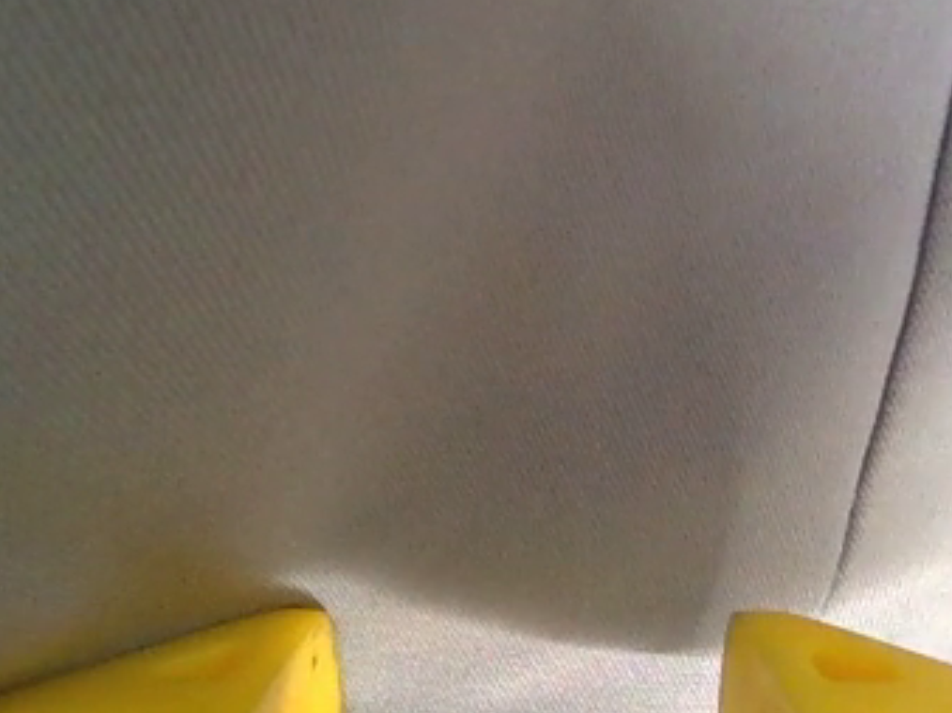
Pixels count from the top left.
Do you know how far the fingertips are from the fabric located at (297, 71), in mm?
Approximately 54 millimetres.
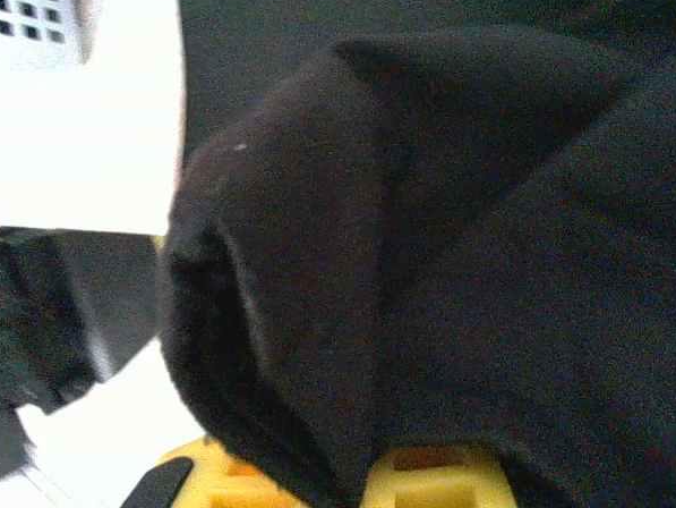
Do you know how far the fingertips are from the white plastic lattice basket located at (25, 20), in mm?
Approximately 244 millimetres.
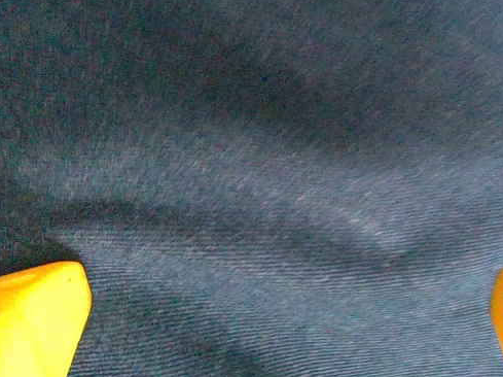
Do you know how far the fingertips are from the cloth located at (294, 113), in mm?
Approximately 44 millimetres.
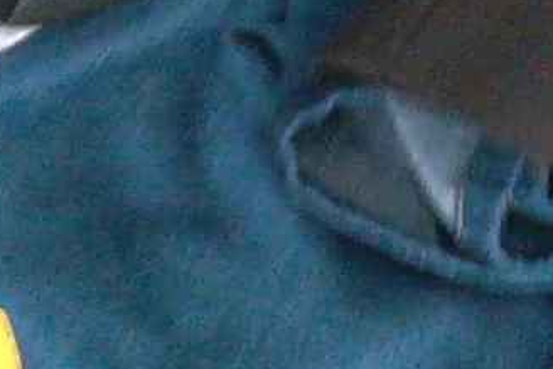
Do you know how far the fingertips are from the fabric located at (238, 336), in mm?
Approximately 85 millimetres.
